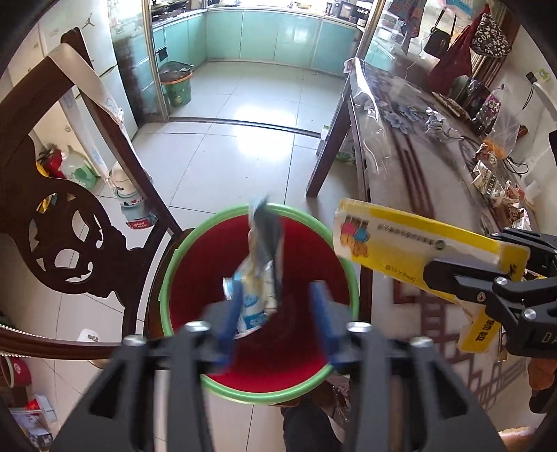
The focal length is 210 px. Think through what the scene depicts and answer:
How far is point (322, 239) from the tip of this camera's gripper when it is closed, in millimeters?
153

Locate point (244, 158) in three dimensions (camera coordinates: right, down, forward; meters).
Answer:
(-0.201, -0.449, 1.195)

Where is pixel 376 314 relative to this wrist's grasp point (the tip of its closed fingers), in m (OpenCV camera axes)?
(0.096, 0.044, 0.054)

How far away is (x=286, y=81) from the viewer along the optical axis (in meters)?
1.73

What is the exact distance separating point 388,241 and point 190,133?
4.882ft

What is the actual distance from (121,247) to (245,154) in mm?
1023

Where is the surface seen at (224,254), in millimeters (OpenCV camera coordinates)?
(-83, 31, 315)

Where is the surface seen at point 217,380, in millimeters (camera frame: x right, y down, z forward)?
(-69, 164, 191)

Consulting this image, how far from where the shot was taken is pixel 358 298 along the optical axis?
0.24 m

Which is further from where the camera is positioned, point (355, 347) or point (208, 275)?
point (208, 275)

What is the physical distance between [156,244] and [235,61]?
2572 millimetres

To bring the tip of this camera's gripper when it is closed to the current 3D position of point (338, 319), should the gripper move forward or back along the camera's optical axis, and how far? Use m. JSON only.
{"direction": "back", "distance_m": 0.046}

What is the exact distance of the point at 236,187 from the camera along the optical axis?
3.595ft

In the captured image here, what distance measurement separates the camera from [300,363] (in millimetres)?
258

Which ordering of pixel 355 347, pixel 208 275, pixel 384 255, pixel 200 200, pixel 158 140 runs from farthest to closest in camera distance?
pixel 158 140
pixel 200 200
pixel 208 275
pixel 384 255
pixel 355 347

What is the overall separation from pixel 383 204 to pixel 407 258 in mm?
144

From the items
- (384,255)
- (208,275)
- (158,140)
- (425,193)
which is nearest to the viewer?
(384,255)

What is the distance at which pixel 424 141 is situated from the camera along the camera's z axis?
306mm

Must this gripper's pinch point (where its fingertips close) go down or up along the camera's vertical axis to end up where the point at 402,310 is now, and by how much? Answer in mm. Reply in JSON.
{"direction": "down", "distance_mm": 39}

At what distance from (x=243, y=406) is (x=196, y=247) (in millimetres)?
800

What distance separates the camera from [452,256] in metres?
0.09

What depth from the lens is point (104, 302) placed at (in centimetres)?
73.5

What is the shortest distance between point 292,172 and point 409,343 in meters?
1.18

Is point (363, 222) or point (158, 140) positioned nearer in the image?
point (363, 222)

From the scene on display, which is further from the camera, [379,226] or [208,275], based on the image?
[208,275]

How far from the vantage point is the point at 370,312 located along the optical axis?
191 millimetres

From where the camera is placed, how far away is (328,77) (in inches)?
75.42
